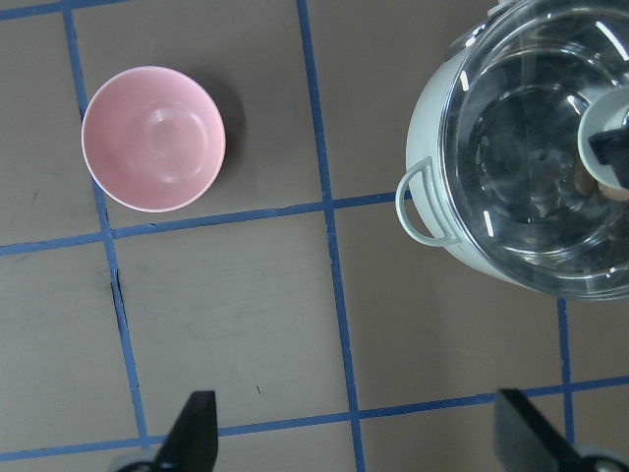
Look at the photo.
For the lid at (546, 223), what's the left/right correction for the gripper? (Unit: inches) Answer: right: 8.2
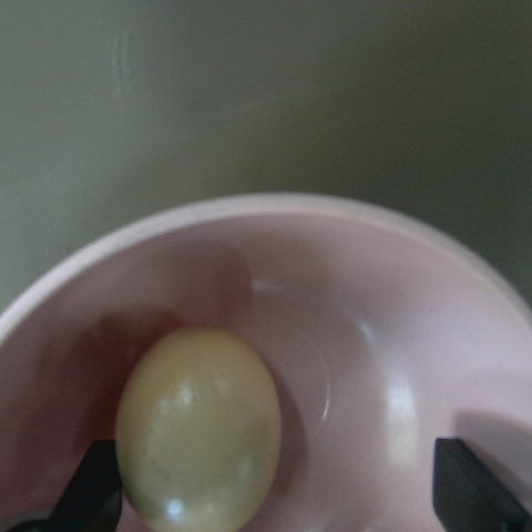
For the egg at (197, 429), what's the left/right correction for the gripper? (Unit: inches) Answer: left: 0.8
